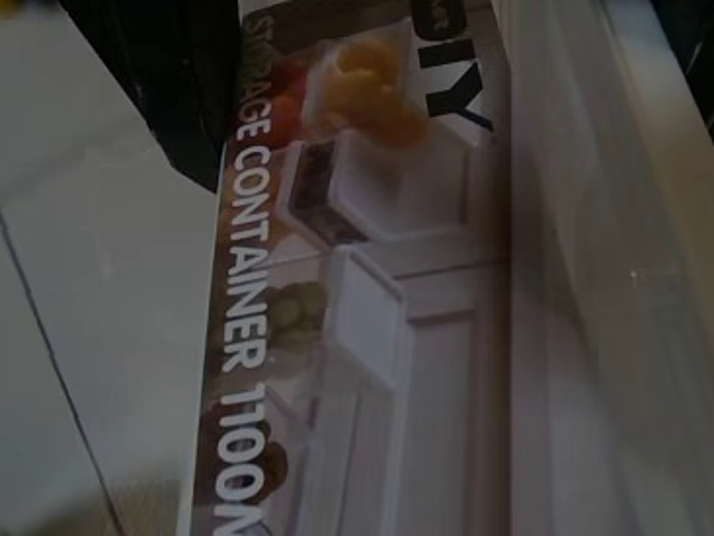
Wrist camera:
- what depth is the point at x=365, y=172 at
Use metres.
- 0.09 metres
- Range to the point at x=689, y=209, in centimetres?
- 7 centimetres
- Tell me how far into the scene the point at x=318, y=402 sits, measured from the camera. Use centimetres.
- 8 centimetres
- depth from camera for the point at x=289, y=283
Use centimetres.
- 8 centimetres
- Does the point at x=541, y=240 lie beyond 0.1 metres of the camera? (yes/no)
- no
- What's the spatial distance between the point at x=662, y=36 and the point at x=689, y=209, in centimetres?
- 2 centimetres
